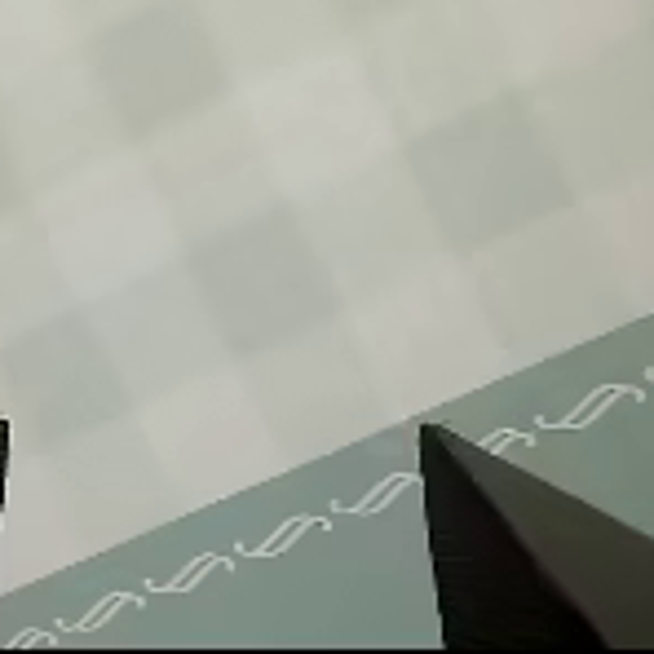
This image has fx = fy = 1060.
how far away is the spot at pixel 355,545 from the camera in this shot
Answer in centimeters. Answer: 34.4 cm.
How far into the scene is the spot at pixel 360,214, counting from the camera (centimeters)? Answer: 33.3 cm.
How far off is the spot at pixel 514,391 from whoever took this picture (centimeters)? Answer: 33.3 cm.
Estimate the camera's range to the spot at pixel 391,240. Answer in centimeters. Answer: 33.3 cm.
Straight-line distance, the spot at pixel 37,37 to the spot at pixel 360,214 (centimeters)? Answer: 12.1 cm.
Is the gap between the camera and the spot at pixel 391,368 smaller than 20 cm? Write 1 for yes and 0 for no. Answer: 0
